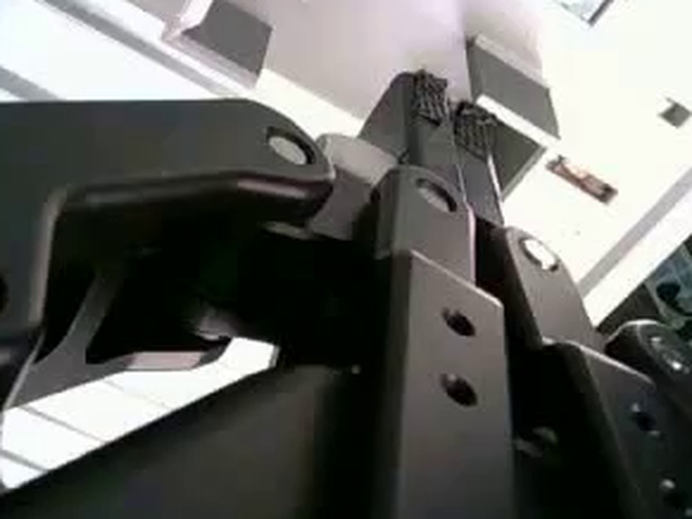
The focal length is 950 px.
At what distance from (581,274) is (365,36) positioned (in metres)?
0.139

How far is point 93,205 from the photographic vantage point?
9.4cm

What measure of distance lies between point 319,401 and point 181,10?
0.373 ft

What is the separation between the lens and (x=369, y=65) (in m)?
0.341

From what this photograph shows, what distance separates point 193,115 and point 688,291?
133.2 cm

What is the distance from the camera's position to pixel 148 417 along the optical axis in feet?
1.502

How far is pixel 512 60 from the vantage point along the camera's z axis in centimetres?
33.9

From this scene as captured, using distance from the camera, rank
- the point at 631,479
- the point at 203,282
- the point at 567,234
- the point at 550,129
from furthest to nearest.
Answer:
the point at 567,234, the point at 550,129, the point at 203,282, the point at 631,479

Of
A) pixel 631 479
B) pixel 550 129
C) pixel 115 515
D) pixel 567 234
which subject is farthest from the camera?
pixel 567 234

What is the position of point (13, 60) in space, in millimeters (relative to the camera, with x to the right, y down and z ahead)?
(-120, -71, 347)

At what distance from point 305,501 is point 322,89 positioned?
0.921 ft

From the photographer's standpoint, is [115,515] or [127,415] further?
[127,415]

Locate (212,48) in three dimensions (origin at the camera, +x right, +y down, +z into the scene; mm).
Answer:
(-44, -69, 320)

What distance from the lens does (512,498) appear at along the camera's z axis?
0.270ft

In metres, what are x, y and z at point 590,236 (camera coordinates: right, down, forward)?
(0.100, -0.009, 0.388)

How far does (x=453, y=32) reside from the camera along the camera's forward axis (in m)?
0.334

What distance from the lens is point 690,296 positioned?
1350mm

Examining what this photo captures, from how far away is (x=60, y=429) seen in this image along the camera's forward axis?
464 millimetres

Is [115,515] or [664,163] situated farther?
[664,163]

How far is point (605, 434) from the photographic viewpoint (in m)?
0.099

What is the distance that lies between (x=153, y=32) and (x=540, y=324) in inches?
10.04

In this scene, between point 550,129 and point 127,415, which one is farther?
point 127,415
